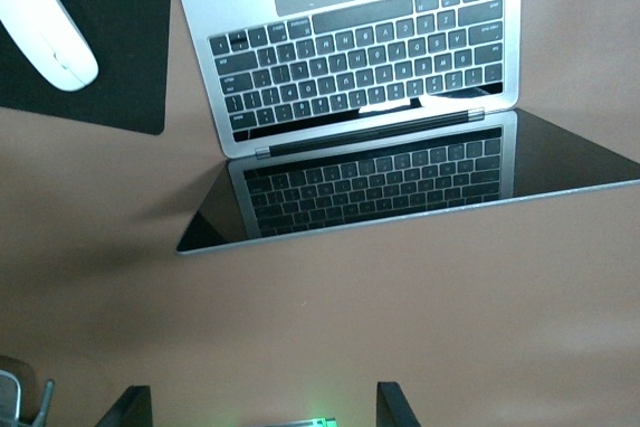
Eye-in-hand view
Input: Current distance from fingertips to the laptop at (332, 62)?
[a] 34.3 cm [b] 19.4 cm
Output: a
